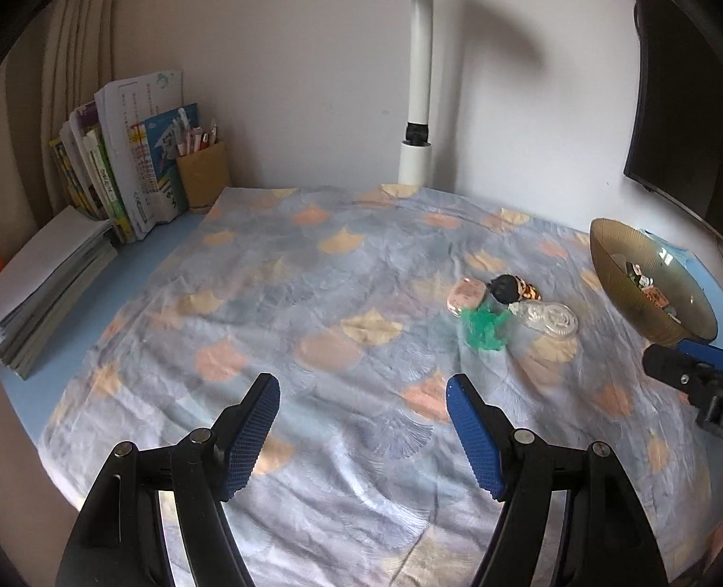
Point <474, 216> appears at a camera distance of 39.6 centimetres.
Relative to the camera, point <571, 289> sits at a depth of 30.1 centimetres.
The photo places point <129, 233> at a depth of 39.2 centimetres.
